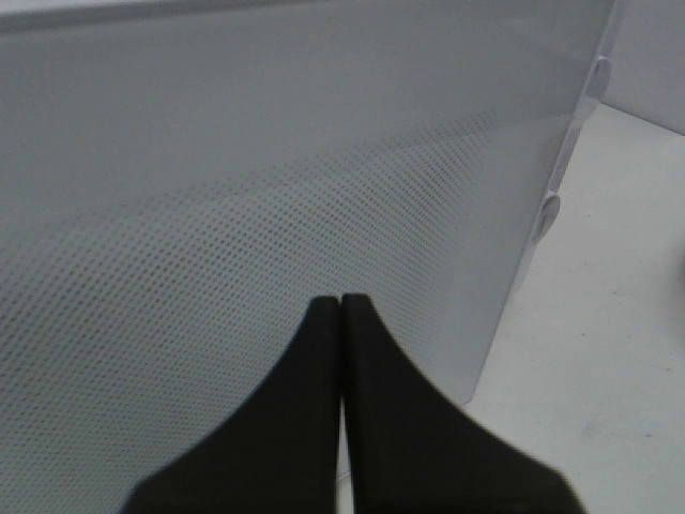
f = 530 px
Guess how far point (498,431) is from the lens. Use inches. about 12.4 inches
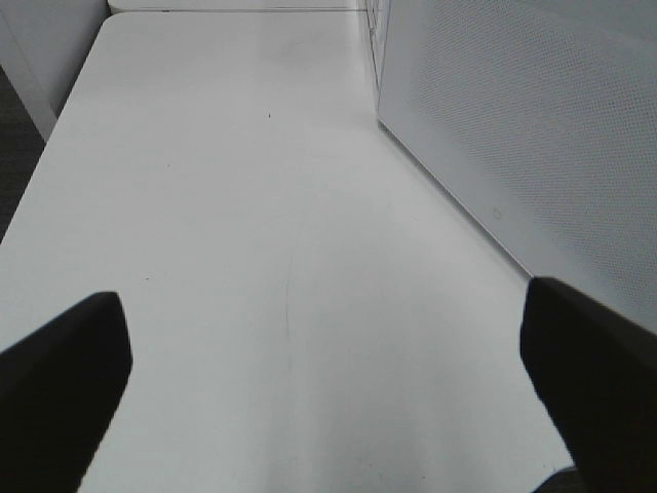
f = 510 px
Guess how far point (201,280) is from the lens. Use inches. about 16.6 inches
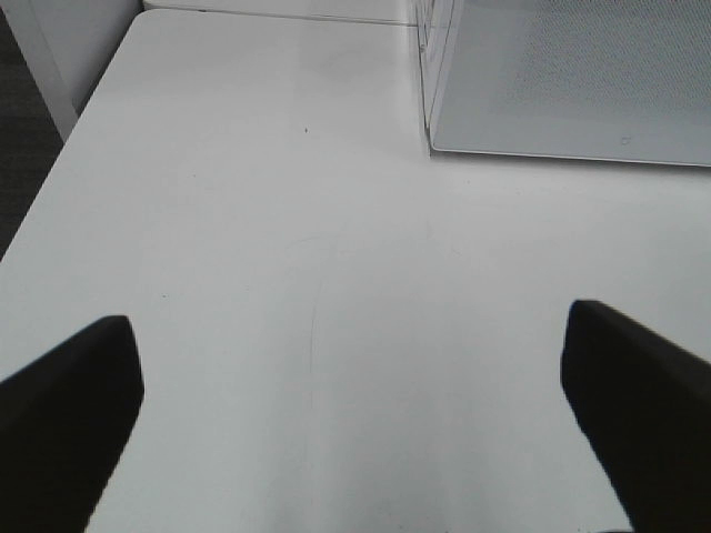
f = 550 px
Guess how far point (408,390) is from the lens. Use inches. about 14.9 inches
